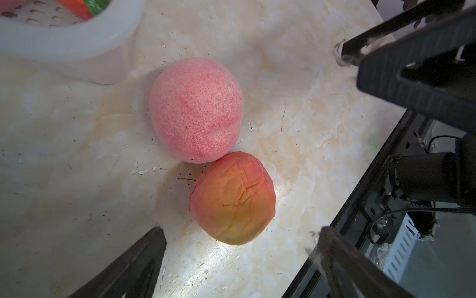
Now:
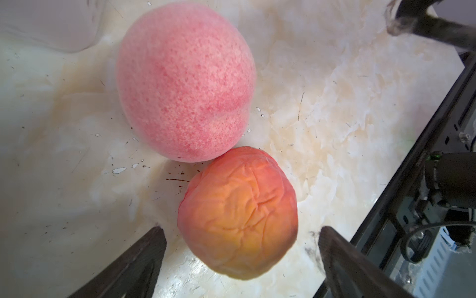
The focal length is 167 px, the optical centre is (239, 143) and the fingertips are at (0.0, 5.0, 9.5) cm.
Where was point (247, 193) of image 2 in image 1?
[239, 181]
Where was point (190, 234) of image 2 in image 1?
[200, 211]
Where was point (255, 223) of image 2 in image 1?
[244, 200]
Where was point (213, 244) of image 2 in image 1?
[216, 216]
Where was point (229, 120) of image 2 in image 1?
[226, 133]
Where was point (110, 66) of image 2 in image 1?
[136, 94]
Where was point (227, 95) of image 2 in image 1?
[224, 117]
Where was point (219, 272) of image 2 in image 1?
[220, 240]
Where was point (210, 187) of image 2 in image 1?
[213, 179]
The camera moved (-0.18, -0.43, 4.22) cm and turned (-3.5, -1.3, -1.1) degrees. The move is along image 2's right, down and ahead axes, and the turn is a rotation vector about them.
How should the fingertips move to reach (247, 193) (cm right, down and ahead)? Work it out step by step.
Match in image 1: (239, 181)
Lens distortion: small
With the camera's turn undone = (239, 181) rotated by (3.5, 1.3, 1.1) degrees = (242, 170)
Parallax in y = 170 - 193 = -23 px
Pixels from centre = 170 - 143 = 27 px
Depth = (focal length * move down - pixels from centre * move ahead) / parallax = (167 * (-0.43) - 27 * 4.22) / (-23) = (-71.81 - 113.94) / (-23) = -185.75 / (-23) = 8.1 cm
Right of the camera = (x - centre x) * depth / focal length = (247 - 239) * 8.1 / 167 = 0.4 cm
Down from the camera = (y - centre y) * depth / focal length = (193 - 143) * 8.1 / 167 = 2.4 cm
From the fingertips = (right, down, depth) - fingertips = (0.4, 2.4, 8.1) - (0.0, 5.0, 9.5) = (0.4, -2.6, -1.4) cm
Between the fingers? no
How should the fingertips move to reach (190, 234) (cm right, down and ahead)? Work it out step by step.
Match in image 1: (200, 211)
Lens distortion: small
With the camera's turn undone = (200, 211) rotated by (3.5, 1.3, 1.1) degrees = (204, 198)
Parallax in y = 198 - 234 = -36 px
Pixels from centre = 198 - 143 = 55 px
Depth = (focal length * move down - pixels from centre * move ahead) / parallax = (167 * (-0.43) - 55 * 4.22) / (-36) = (-71.81 - 232.1) / (-36) = -303.91 / (-36) = 8.4 cm
Right of the camera ~ -2.5 cm
Down from the camera ~ 4.3 cm
From the fingertips = (right, down, depth) - fingertips = (-2.5, 4.3, 8.4) - (0.0, 5.0, 9.5) = (-2.5, -0.7, -1.1) cm
Between the fingers? maybe
